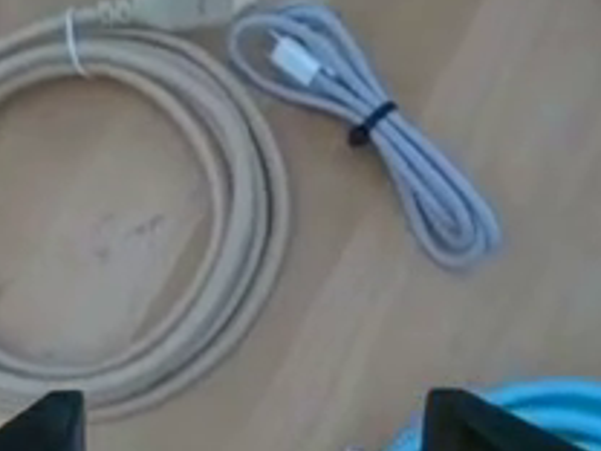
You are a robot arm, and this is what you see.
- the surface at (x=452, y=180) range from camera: 31cm.
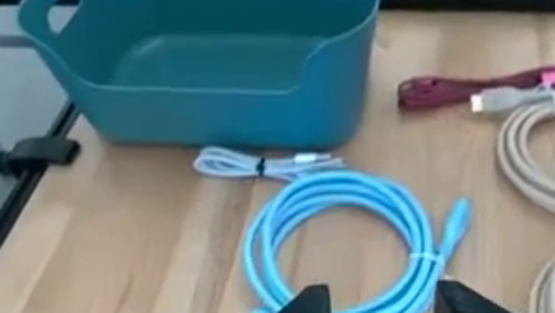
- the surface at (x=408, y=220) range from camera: 42cm.
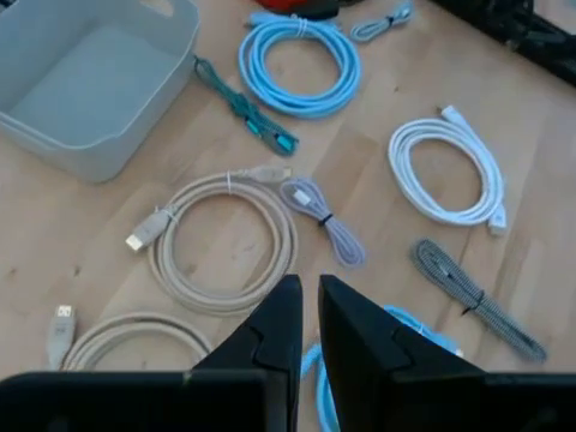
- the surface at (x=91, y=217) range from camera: 36cm.
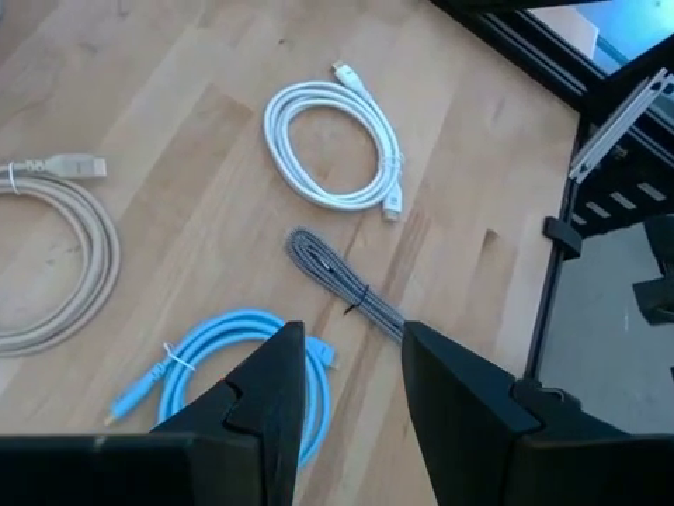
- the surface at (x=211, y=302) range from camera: 37cm.
